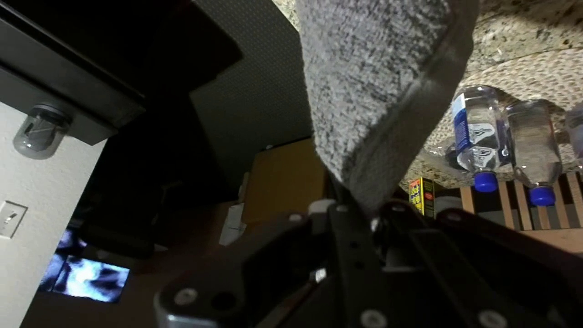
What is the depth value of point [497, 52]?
506 mm
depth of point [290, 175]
2304 mm
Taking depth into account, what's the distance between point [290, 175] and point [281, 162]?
192 mm
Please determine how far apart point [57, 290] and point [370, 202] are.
3242 mm
